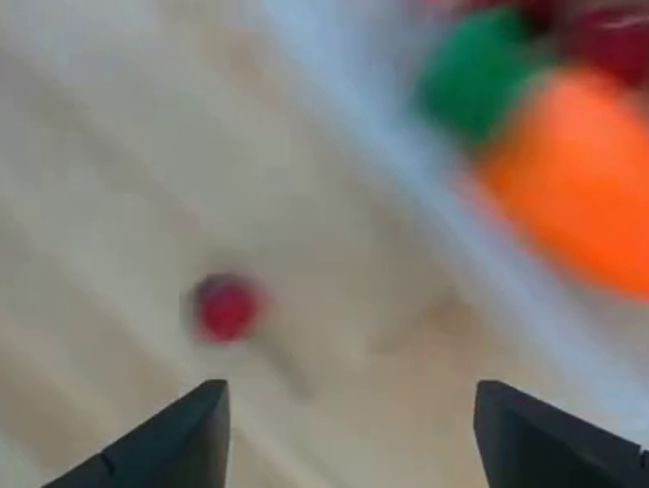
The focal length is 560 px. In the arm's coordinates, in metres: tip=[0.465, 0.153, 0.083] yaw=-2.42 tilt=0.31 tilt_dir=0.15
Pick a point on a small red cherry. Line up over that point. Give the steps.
Small red cherry: at (226, 309)
Where the gripper would land: (409, 317)
Error right in the picture ≈ -0.059 m
Error up in the picture ≈ 0.003 m
Picture right, in the arm's axes = (cos(yaw), sin(yaw)) = (cos(-2.42), sin(-2.42)) = (-0.751, -0.661)
Picture up, in the arm's axes = (-sin(yaw), cos(yaw)) = (0.661, -0.751)
Move = error right · picture right + error up · picture up = -0.059 · (-0.751, -0.661) + 0.003 · (0.661, -0.751) = (0.046, 0.037) m
Target = tip + move = (0.465, 0.153) + (0.046, 0.037) = (0.511, 0.190) m
Distance to move = √(0.046² + 0.037²) = 0.059 m
Lined up to begin with (within 0.02 m)? 0.059 ≥ 0.02, so no
